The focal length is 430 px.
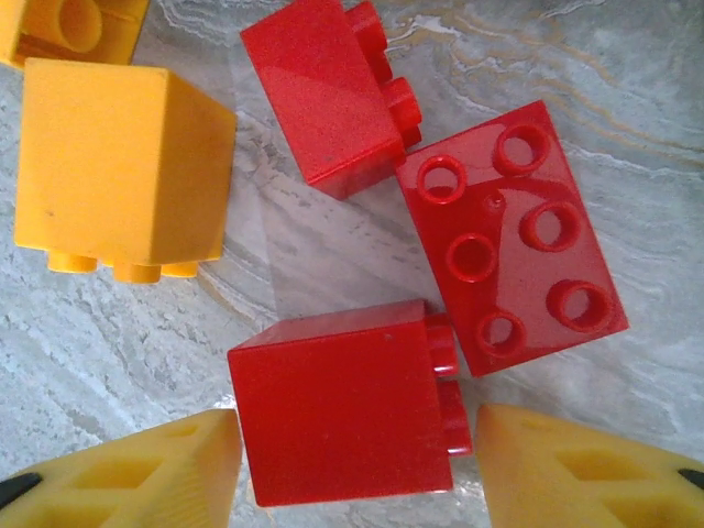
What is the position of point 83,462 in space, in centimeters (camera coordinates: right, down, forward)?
(-4.3, 3.1, 6.7)

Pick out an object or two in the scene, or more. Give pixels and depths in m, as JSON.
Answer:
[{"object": "red lego", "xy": [347, 402], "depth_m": 0.079}]

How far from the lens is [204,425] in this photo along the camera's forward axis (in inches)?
3.18

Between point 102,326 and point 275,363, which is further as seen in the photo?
point 102,326

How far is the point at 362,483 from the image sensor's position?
0.260ft

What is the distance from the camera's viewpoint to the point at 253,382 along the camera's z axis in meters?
0.082

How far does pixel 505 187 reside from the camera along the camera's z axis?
0.083 meters

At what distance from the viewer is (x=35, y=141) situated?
8.6cm

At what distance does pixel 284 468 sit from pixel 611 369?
78 mm

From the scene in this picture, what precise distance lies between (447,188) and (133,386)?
101mm

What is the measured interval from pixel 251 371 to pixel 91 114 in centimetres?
5.9

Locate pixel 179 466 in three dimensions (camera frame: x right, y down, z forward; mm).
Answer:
(-27, 31, 66)

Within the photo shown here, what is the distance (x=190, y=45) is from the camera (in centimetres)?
11.3

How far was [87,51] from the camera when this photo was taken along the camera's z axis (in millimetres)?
103

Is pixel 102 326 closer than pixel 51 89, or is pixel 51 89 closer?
pixel 51 89

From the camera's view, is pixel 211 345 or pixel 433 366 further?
pixel 211 345

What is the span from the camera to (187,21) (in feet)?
0.370

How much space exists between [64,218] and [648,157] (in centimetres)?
12.7
